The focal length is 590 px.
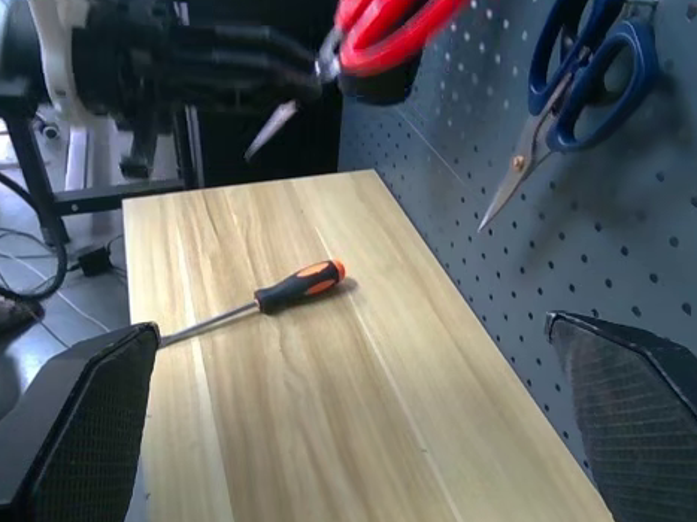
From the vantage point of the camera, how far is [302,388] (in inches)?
17.49

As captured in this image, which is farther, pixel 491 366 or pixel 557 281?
pixel 491 366

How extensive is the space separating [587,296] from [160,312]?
1.095 ft

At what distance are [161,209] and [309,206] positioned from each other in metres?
0.158

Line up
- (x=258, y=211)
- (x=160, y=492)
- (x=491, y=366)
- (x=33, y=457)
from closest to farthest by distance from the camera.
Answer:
1. (x=33, y=457)
2. (x=160, y=492)
3. (x=491, y=366)
4. (x=258, y=211)

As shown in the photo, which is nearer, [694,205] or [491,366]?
[694,205]

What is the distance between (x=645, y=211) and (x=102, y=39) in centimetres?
27.6

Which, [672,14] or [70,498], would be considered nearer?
[70,498]

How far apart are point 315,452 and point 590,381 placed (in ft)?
1.094

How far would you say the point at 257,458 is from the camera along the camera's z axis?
395mm

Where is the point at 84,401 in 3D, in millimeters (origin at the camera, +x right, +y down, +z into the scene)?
(-33, 18, 70)

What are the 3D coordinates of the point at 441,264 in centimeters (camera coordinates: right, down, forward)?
(8.7, 0.4, 57.1)

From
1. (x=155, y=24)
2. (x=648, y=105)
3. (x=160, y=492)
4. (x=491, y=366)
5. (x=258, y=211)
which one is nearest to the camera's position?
(x=155, y=24)

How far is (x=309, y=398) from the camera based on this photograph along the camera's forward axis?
43.7 cm

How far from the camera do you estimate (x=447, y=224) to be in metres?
0.549

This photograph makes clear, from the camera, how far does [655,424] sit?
0.254 feet

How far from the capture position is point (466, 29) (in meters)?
0.458

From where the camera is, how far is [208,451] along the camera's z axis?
396 mm

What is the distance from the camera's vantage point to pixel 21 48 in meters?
0.247

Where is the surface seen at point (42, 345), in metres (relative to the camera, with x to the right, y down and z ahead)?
(-0.674, 0.186, 1.238)

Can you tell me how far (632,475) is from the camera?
0.082 m

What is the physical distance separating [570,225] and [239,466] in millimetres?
265

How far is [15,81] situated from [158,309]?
27.8 centimetres
